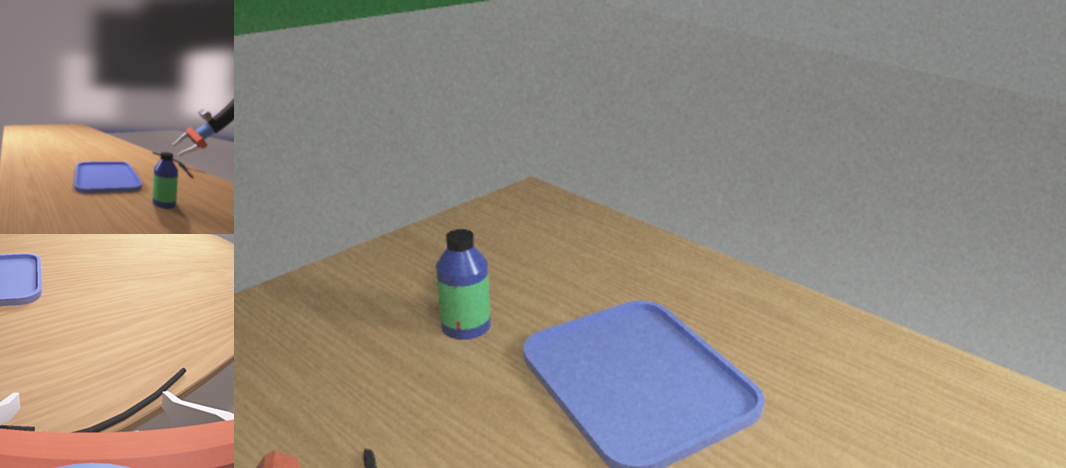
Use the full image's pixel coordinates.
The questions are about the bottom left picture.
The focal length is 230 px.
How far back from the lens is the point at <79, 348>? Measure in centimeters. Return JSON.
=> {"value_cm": 27.1}
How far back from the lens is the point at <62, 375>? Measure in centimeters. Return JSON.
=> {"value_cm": 23.7}
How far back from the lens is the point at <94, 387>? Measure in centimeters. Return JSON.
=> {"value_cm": 23.4}
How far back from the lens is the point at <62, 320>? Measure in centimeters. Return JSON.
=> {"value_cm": 30.4}
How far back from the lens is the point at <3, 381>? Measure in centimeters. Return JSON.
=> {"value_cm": 21.2}
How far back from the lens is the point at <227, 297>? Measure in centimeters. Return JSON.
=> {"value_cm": 48.1}
